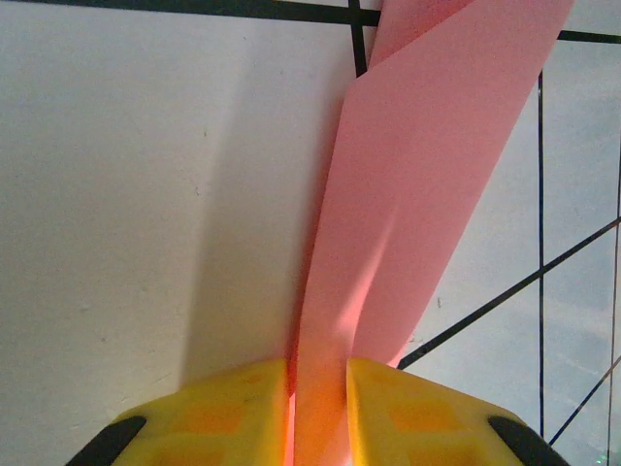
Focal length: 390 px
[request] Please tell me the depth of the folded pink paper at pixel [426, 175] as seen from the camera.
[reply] roughly 11.3 cm
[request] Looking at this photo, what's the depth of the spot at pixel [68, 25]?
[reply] roughly 6.1 cm
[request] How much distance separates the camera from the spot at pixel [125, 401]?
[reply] roughly 7.3 cm
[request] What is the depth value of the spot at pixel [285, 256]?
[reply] roughly 9.1 cm
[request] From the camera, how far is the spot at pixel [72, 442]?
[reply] roughly 6.8 cm
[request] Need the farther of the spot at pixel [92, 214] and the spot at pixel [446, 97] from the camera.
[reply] the spot at pixel [446, 97]
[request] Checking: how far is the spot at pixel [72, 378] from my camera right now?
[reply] roughly 6.7 cm
